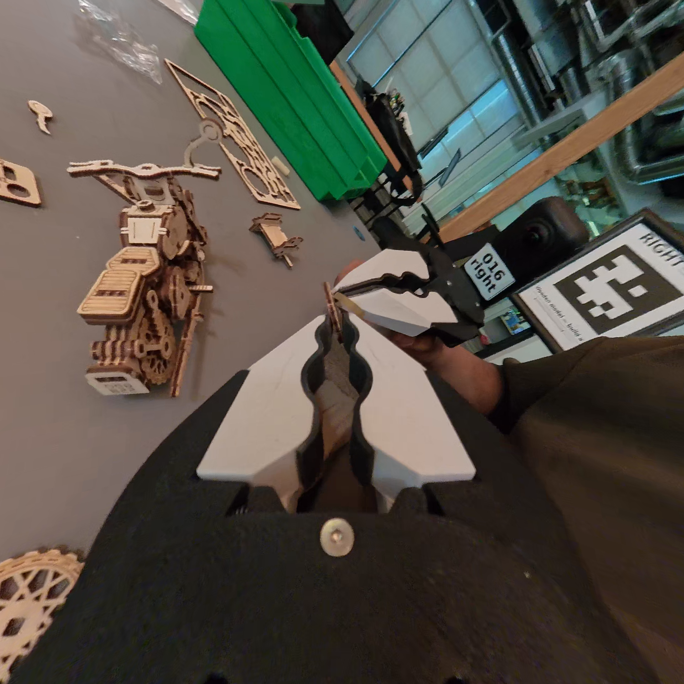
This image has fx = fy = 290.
> Does the green bin located at <288, 92> appear deeper in the image than the large spoked wheel located at <29, 592>? (Y/N)
Y
> Would the small toothed wooden wheel located at <330, 303> be more than 90 mm from the camera in this shot? (Y/N)
Y
> If I drew a straight line from the large spoked wheel located at <29, 592> to the green bin located at <288, 92>, how long would it be? Give it in millimeters. No need to be exact.
506 mm
> What's the depth of the partly built wooden motorcycle located at <148, 277> in this frame? Give it in millimeters. No need to be exact.
116 mm
